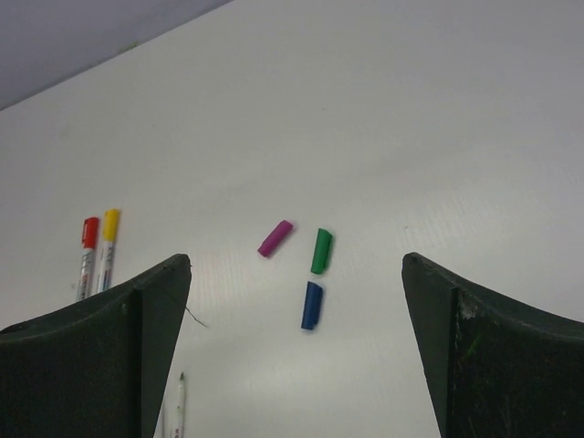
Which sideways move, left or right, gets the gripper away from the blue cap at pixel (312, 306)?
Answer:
Left.
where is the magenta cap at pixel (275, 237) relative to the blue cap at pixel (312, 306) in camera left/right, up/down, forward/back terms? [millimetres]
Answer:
35 mm to the left, 59 mm up, 36 mm forward.
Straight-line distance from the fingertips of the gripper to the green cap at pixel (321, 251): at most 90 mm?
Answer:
No.
